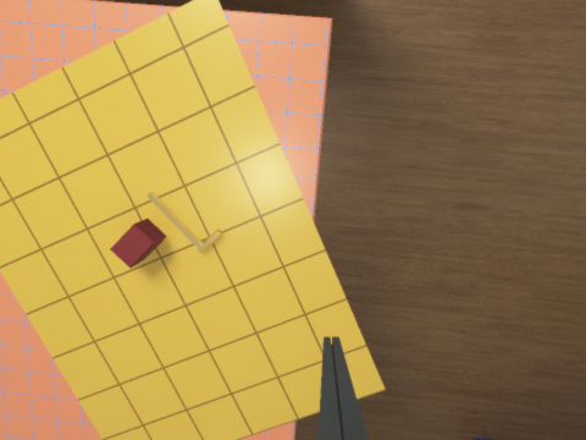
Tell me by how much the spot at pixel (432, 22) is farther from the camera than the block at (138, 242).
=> About 571 mm.
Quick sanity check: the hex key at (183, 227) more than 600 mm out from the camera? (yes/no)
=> No.
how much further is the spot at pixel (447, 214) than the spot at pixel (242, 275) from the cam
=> About 635 mm.
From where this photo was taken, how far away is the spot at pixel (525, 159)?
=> About 965 mm.
